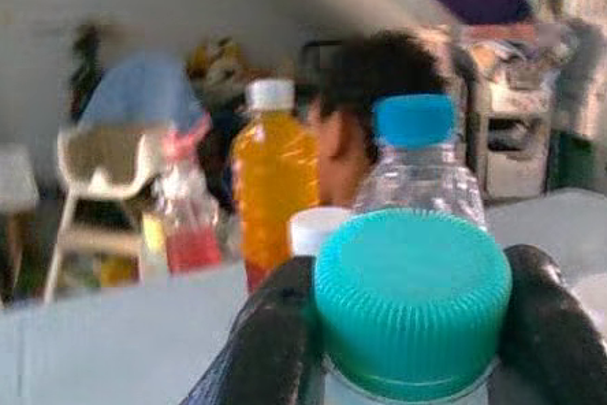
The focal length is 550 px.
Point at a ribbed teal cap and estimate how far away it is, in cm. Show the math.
Position in the image: (413, 285)
Opposite edges: (317, 305), (505, 305)
Size in the image = 505 - 317 = 188 px
Physical size ~ 2.7 cm
Distance from the camera = focal length * physical size / size in the image = 550 * 2.7 / 188 = 7.9 cm
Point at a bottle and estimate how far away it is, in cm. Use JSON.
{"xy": [274, 149], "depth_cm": 41.3}
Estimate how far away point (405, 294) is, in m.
0.08
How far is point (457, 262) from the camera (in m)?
0.09
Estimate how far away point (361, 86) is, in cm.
80.0
